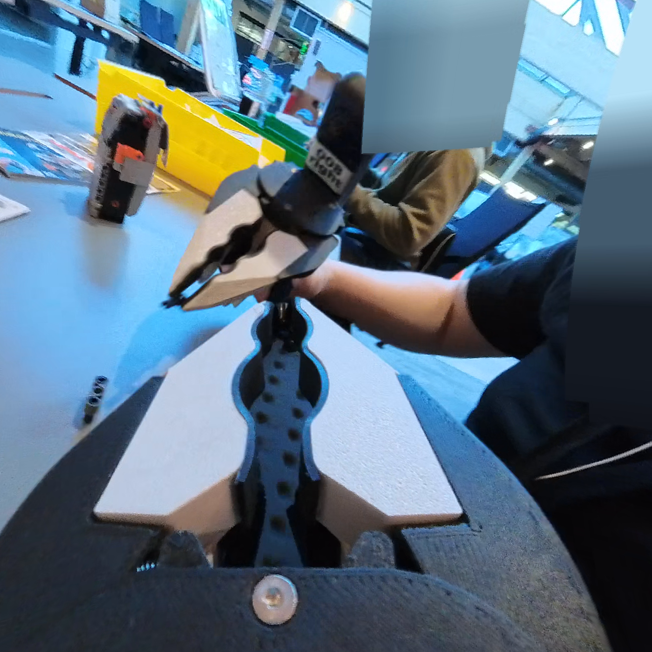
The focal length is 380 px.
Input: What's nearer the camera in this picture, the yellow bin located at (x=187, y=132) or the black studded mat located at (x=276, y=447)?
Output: The black studded mat
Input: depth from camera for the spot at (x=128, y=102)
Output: 13.7 in
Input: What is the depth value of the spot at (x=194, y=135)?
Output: 22.7 in
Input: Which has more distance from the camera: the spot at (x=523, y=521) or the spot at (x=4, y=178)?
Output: The spot at (x=4, y=178)
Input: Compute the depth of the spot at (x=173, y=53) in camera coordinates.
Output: 145.2 in
